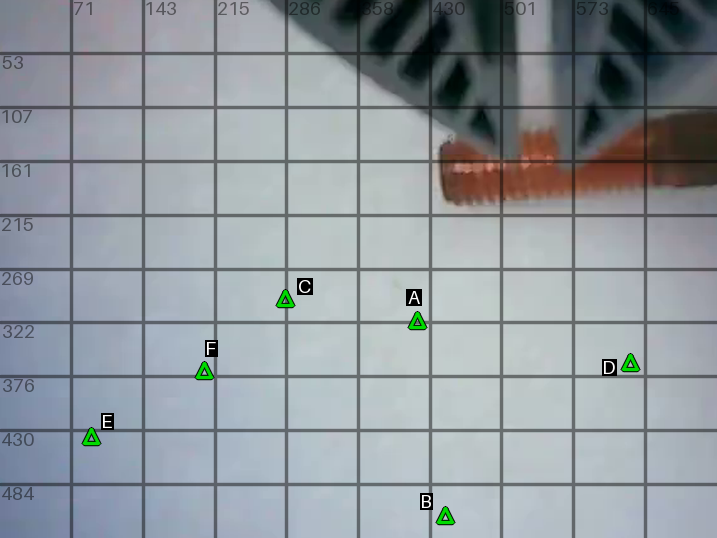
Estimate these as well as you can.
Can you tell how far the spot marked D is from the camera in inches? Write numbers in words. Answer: Seven inches
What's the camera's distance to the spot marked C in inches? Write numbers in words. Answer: Seven inches
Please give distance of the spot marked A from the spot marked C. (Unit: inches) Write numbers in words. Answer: Two inches
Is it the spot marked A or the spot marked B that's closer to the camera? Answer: The spot marked B
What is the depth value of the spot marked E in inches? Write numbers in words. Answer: Seven inches
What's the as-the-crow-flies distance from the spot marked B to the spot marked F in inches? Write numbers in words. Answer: Three inches
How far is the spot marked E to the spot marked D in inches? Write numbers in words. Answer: Six inches
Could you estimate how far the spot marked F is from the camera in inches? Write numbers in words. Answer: Seven inches
